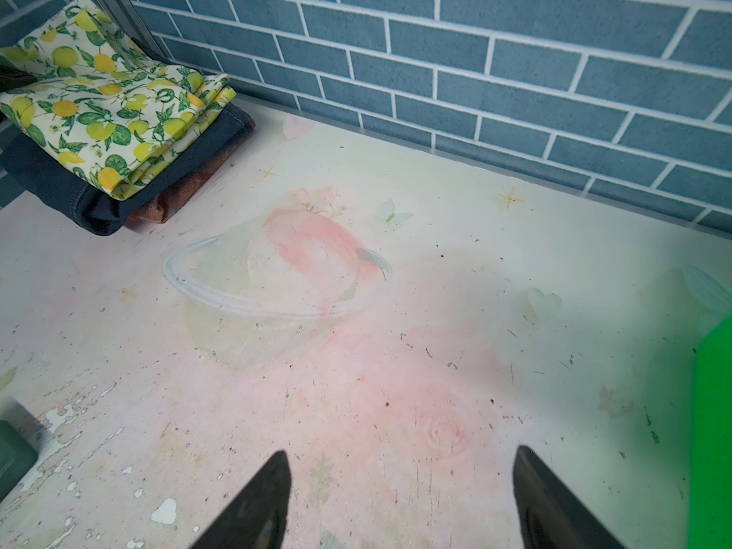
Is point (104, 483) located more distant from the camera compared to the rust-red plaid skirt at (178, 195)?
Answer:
no
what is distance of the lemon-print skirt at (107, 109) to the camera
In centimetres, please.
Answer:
37.3
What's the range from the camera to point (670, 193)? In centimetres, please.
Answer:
32.6
